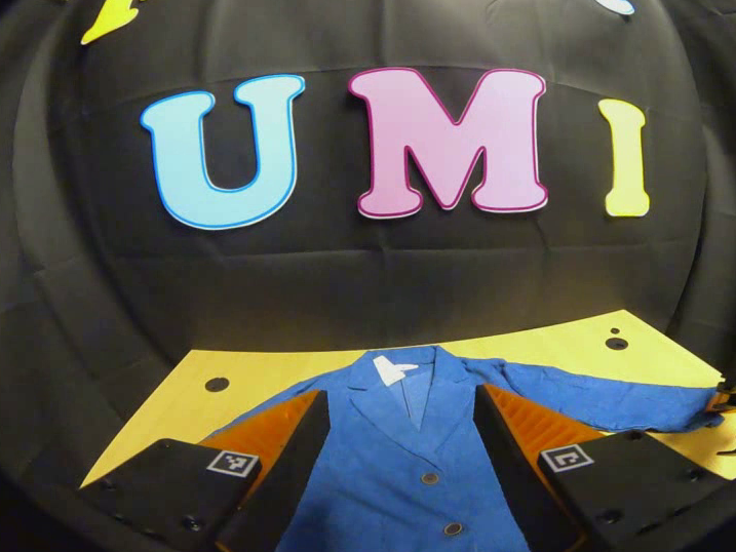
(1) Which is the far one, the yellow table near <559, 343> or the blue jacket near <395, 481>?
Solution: the yellow table
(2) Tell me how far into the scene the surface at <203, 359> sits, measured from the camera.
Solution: 0.649 metres
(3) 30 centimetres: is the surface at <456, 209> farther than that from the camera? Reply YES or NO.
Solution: YES
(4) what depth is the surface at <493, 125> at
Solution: 0.482 metres
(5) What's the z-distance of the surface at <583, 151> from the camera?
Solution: 0.479 metres
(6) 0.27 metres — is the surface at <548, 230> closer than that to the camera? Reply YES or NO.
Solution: NO
